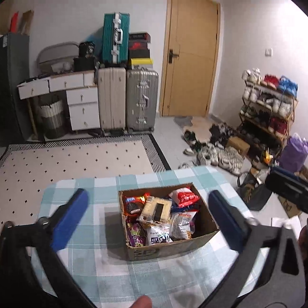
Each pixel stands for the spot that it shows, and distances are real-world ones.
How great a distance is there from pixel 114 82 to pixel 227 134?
5.021 ft

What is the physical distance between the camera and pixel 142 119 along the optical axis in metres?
1.668

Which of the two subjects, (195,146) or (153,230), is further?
(195,146)

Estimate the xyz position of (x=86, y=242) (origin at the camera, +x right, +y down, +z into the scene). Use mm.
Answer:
(-173, 237, 303)

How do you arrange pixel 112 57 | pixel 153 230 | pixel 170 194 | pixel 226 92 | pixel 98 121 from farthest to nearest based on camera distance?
pixel 226 92 → pixel 98 121 → pixel 112 57 → pixel 170 194 → pixel 153 230

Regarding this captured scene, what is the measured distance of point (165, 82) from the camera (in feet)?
6.484

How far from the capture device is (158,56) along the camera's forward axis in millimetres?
1711

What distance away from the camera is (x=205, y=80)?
210.3 cm

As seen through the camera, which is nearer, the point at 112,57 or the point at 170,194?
the point at 170,194

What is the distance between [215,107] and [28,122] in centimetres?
297.4

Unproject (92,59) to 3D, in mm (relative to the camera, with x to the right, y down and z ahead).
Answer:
(-644, -993, 1199)

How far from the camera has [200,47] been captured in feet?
5.728

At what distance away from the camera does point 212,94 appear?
2.288 meters

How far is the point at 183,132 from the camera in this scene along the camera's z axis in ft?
6.189

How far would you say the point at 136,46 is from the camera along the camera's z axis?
1.306 meters

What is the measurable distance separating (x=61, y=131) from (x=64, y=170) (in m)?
0.689

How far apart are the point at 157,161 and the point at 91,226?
1.031 metres
